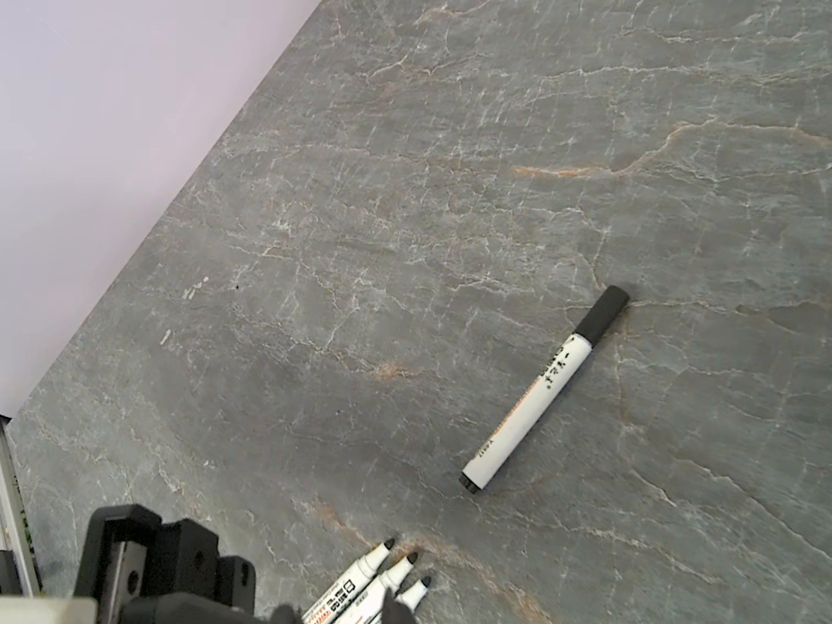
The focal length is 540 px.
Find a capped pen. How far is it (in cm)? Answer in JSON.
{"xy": [545, 388], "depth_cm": 30.2}
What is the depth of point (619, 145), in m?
0.356
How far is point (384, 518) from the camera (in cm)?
33.6
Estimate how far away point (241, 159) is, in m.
0.617
